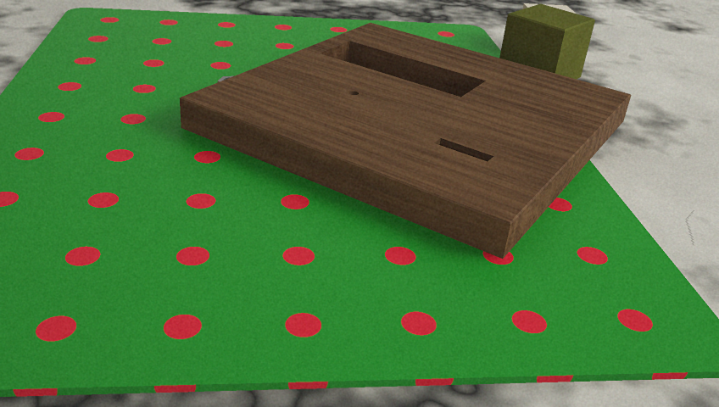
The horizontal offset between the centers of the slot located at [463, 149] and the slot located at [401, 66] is 3.1 in.
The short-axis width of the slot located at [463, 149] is 0.2 in.
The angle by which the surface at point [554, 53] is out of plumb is 0 degrees.
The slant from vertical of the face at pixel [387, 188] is 0 degrees.
